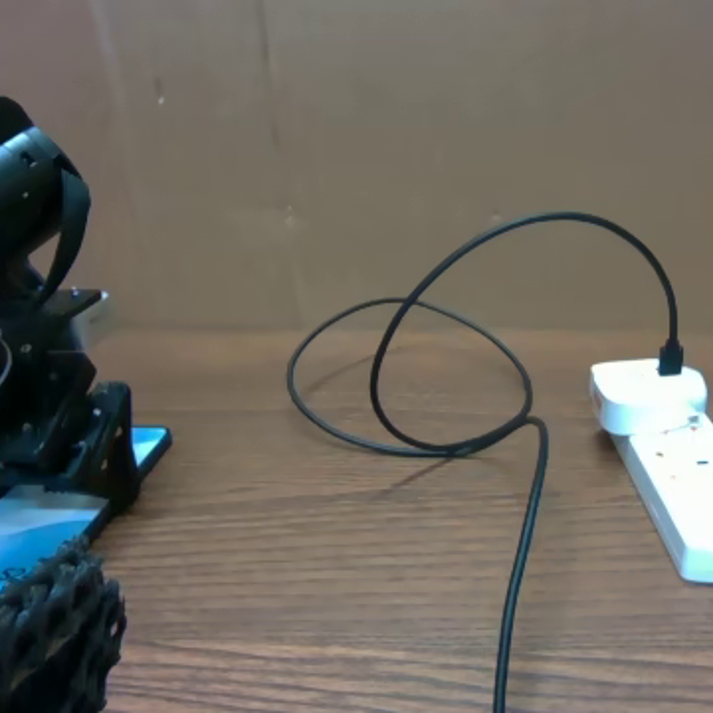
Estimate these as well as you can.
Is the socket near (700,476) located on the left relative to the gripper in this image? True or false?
false
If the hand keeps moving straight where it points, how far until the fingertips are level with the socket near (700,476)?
That'd be 23.9 centimeters.
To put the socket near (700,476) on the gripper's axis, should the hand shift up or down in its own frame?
It's down in the gripper's frame.
